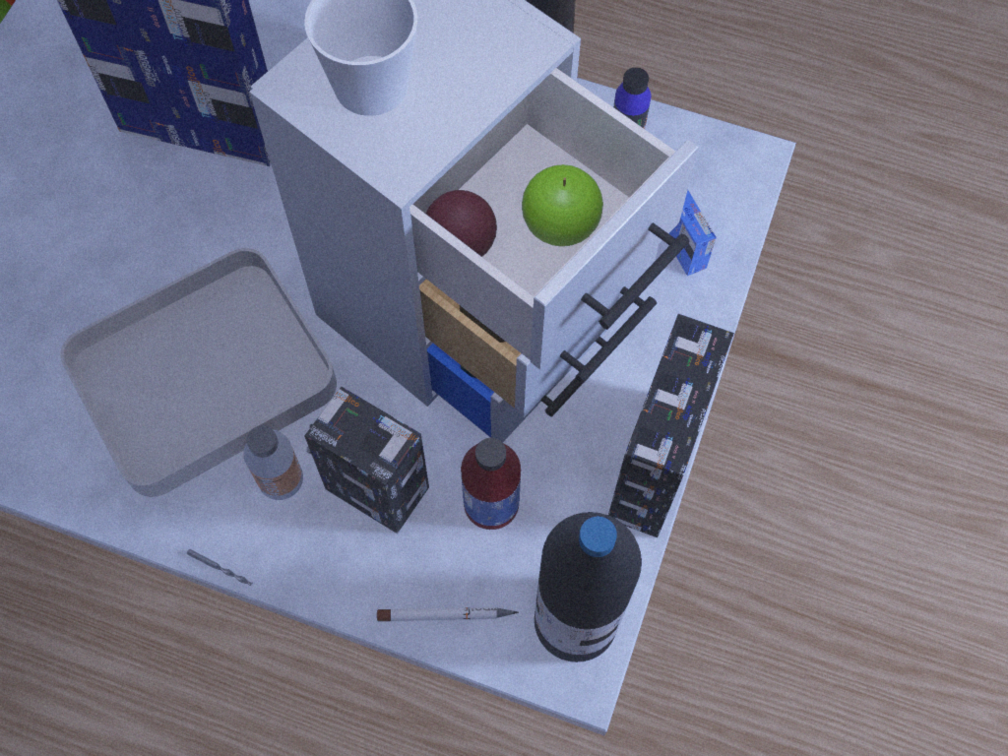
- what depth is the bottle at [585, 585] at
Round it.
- Approximately 104 cm
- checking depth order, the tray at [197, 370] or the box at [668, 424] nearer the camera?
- The box
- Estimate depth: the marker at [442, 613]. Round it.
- Approximately 127 cm
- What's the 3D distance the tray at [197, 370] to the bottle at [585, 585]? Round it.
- Approximately 58 cm
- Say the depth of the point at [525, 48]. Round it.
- Approximately 107 cm
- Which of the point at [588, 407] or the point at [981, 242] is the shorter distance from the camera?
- The point at [588, 407]
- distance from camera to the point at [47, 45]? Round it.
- Approximately 159 cm
